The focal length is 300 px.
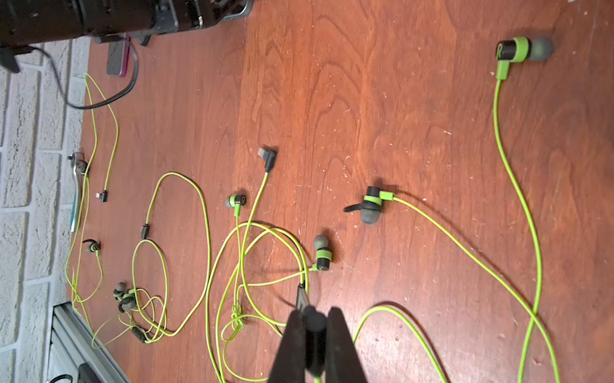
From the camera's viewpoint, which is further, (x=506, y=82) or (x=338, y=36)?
(x=338, y=36)

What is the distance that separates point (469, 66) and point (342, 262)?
15.2 centimetres

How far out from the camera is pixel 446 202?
0.593 ft

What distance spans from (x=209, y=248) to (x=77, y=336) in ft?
1.475

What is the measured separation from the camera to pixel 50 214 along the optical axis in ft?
2.140

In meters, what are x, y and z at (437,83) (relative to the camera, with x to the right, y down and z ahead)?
(0.083, -0.064, 0.181)

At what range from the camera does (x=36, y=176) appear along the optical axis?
0.624 m

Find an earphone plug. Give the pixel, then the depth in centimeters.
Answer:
(313, 334), 8.4 centimeters

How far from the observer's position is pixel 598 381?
0.143 m

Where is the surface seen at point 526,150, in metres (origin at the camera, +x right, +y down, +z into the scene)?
(0.117, -0.021, 0.154)

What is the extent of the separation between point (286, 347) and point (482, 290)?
142mm

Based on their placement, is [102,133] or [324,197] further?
[102,133]

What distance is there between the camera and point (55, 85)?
2.022ft

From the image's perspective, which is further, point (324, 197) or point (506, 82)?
point (324, 197)

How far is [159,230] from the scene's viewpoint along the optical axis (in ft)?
1.345

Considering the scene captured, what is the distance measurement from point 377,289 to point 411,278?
0.026 metres

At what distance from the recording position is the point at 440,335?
0.613 feet

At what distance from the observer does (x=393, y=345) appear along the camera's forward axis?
207 mm
